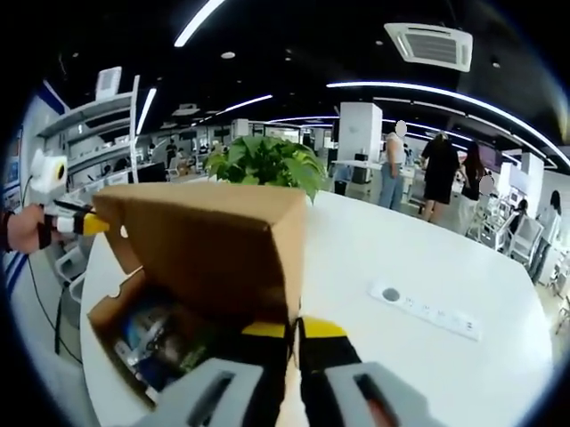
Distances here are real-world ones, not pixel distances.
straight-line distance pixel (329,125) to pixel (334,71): 8.3 ft.
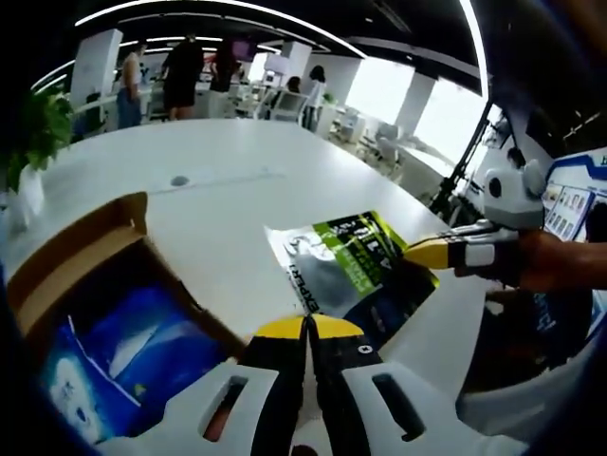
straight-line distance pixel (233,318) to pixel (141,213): 0.5 ft.
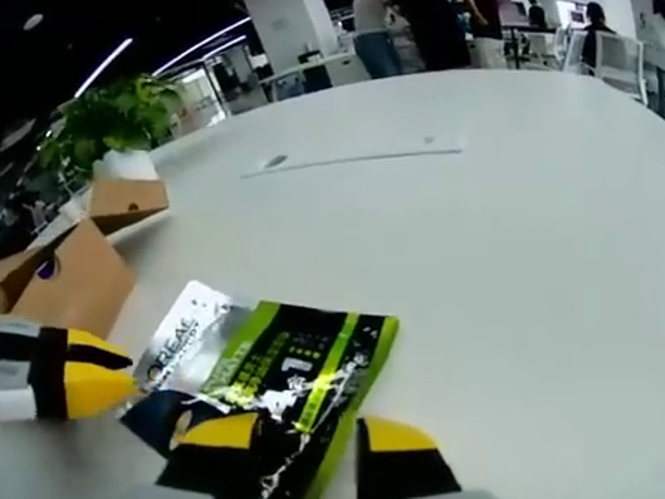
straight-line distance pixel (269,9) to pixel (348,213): 19.2 ft.
